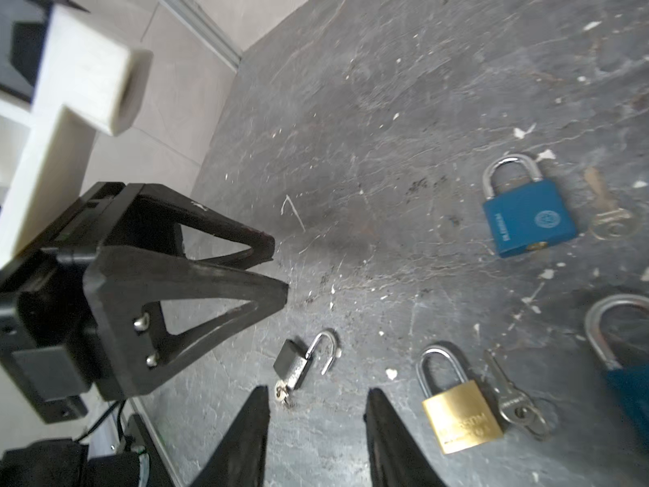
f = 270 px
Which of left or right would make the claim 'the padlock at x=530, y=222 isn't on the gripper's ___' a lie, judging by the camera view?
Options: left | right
right
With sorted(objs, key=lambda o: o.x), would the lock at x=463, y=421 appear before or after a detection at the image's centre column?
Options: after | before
after
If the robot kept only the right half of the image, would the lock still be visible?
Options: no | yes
yes
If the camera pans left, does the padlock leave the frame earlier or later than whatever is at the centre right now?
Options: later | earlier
earlier
